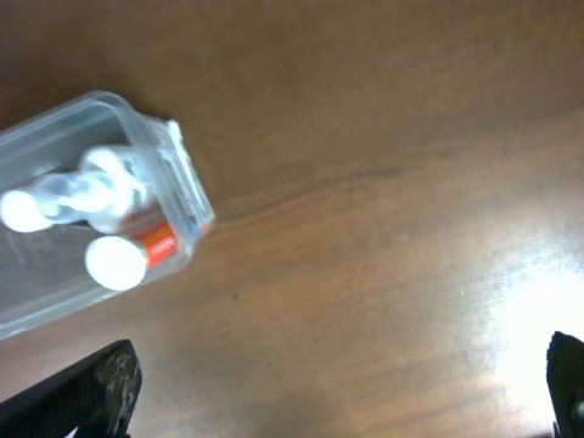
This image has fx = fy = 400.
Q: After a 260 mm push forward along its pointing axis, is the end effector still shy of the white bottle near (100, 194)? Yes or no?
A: no
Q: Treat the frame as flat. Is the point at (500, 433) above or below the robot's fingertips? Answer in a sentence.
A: In the frame, the point at (500, 433) is below the robot's fingertips.
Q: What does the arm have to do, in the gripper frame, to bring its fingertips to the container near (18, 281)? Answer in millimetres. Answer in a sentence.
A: Using the gripper's own axes, the move from the fingertips to the container near (18, 281) is 317 mm left, 154 mm down and 262 mm forward.
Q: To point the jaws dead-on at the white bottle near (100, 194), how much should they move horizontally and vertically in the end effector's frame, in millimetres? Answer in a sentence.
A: Aligning the claw with the white bottle near (100, 194) in the tool frame takes 155 mm left and 24 mm down.
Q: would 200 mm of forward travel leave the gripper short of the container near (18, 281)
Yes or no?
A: yes
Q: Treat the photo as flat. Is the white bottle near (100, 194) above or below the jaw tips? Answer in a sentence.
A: The white bottle near (100, 194) appears above the jaw tips in the photo.
